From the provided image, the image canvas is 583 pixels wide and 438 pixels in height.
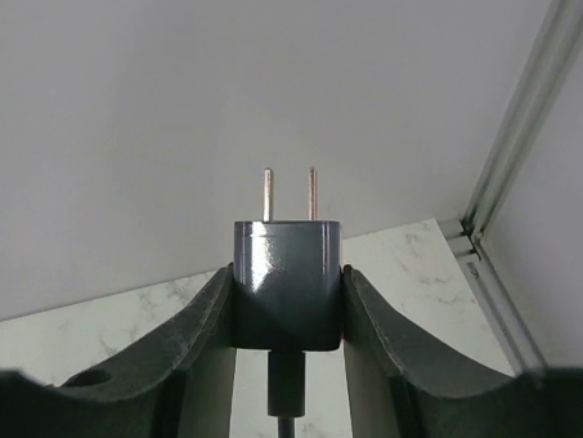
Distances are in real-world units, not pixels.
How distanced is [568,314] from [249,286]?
551 millimetres

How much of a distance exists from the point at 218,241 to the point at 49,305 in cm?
23.2

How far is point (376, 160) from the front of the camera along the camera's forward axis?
0.57m

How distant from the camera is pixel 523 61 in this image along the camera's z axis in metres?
0.50

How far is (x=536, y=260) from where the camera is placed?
60.3 centimetres

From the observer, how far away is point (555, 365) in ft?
1.97

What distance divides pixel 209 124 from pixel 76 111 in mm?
114

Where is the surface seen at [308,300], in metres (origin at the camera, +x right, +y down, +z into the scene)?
(0.004, 0.021, 0.127)

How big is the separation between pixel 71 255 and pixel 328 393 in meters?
0.33

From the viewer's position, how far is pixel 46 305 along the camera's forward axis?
638 millimetres

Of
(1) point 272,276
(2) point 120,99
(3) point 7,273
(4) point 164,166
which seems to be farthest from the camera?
(3) point 7,273

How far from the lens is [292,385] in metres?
0.13

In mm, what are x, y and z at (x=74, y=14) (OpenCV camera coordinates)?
(-155, -146, 356)

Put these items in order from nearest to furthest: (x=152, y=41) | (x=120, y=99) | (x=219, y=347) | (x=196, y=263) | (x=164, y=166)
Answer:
(x=219, y=347) → (x=152, y=41) → (x=120, y=99) → (x=164, y=166) → (x=196, y=263)

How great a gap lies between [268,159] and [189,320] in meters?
0.43

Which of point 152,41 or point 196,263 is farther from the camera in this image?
point 196,263

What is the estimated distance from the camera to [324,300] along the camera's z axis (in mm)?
127

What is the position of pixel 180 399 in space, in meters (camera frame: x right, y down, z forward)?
(-0.016, 0.026, 0.072)

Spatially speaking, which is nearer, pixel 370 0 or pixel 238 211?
pixel 370 0

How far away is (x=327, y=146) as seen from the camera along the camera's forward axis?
53.2 centimetres

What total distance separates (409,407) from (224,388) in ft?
0.20

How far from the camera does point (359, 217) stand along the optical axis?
2.141 feet

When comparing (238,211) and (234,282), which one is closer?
(234,282)
